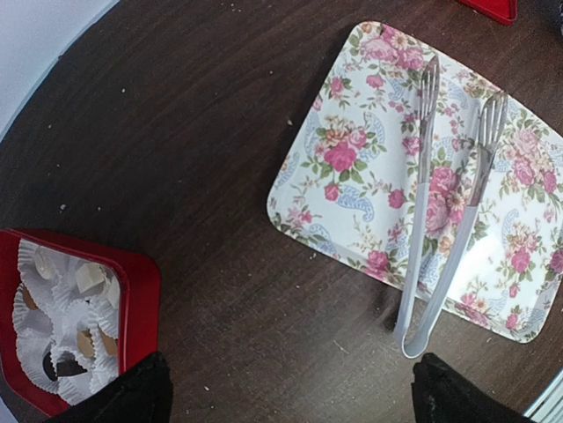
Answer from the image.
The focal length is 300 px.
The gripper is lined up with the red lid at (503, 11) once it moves 25.8 cm to the right and 22.3 cm up.
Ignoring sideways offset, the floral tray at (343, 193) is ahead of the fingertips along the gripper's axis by 16.1 cm.
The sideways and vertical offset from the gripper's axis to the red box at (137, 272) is 12.1 cm to the left and 3.7 cm down.
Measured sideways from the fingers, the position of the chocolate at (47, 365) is 27.0 cm to the left.
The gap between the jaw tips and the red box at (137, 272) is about 16.8 cm.
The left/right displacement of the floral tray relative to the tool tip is 4.1 cm to the right.
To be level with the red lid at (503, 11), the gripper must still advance 25.7 cm.
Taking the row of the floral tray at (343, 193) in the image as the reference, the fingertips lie below it.
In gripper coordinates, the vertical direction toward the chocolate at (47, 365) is down.
